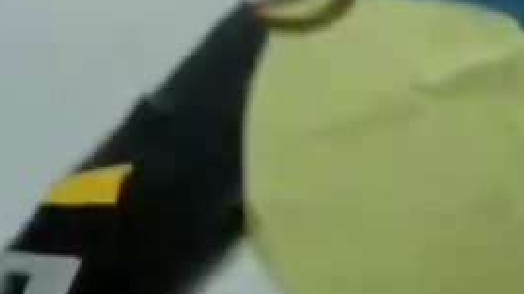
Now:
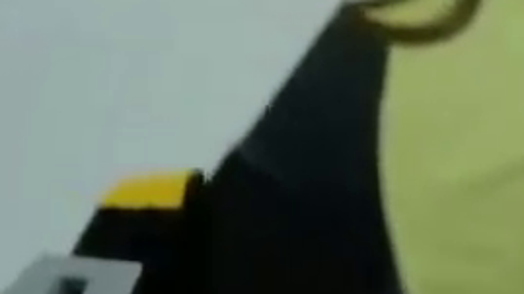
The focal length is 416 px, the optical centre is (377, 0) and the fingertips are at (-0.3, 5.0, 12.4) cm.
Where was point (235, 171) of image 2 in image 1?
[140, 112]
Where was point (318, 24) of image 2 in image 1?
[219, 15]
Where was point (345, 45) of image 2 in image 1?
[236, 30]
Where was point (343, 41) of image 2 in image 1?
[235, 28]
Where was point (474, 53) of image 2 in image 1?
[339, 39]
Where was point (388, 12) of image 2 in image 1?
[274, 8]
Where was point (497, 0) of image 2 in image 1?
[367, 1]
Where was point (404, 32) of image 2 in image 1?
[284, 22]
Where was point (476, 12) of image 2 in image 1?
[347, 9]
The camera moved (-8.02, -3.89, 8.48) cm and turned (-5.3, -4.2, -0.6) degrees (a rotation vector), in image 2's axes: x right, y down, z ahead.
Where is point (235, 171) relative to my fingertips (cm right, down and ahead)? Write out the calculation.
Match in image 1: (140, 112)
Lens distortion: large, but it has little effect on this depth
Without the rotation = (140, 112) rotated by (5.3, 4.2, 0.6) degrees = (182, 66)
Disparity in y = 66 − 171 = -105 px
Pixels from centre = 66 − 0 = 66 px
Depth = (focal length × move down − pixels from centre × move ahead) / disparity = (416 × (-3.89) − 66 × 8.48) / (-105) = (-1618.24 − 559.68) / (-105) = -2177.92 / (-105) = 20.7 cm
Right of the camera ≈ -7.9 cm
Down from the camera ≈ 9.5 cm
From the fingertips = (right, down, depth) − fingertips = (-7.9, 9.5, 20.7) − (-0.3, 5.0, 12.4) = (-7.6, 4.5, 8.3) cm
Between the fingers? no
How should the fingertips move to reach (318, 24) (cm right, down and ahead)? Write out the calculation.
Match in image 1: (219, 15)
Lens distortion: too large to triangulate
Depth ≈ 31.3 cm
Right of the camera = (x − centre x) × depth / focal length = (318 − 377) × 31.3 / 416 = -4.4 cm
Down from the camera = (y − centre y) × depth / focal length = (24 − 0) × 31.3 / 416 = 1.8 cm
From the fingertips = (right, down, depth) − fingertips = (-4.4, 1.8, 31.3) − (-0.3, 5.0, 12.4) = (-4.1, -3.2, 18.9) cm
Between the fingers? no
